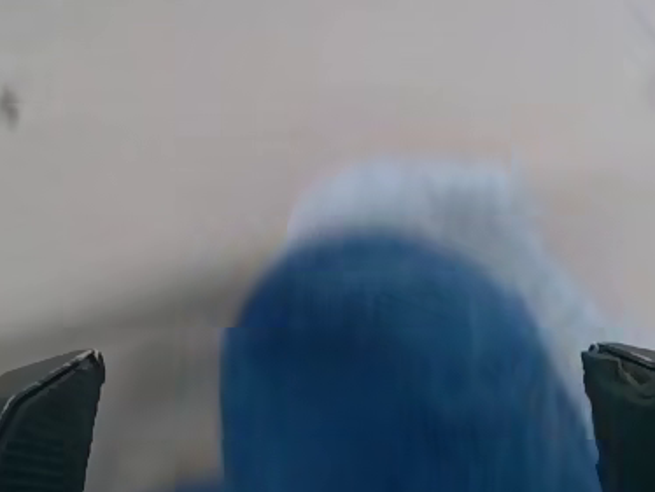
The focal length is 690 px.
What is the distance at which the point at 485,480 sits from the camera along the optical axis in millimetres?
102

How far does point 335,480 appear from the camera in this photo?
0.099m

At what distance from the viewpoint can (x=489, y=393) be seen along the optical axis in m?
0.110

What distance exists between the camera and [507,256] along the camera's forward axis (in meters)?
0.145

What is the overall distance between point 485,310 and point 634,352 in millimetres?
34

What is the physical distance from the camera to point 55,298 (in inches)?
4.68

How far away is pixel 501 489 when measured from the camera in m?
0.102

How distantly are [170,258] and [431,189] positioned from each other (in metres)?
0.058

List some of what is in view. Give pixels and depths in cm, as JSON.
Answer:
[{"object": "blue sock", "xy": [394, 405], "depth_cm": 10.5}]

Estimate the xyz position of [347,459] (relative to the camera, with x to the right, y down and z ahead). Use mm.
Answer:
(3, 32, 100)

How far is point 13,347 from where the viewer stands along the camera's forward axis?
0.112m

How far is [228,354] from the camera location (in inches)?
4.78

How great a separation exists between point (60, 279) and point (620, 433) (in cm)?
9.3

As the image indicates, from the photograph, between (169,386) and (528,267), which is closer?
(169,386)

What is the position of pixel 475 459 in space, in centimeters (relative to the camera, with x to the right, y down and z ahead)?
(2.2, 3.2, 10.3)

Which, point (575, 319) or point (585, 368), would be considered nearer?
point (585, 368)

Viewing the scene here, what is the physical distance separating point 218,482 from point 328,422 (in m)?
0.019

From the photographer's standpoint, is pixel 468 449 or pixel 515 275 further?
pixel 515 275
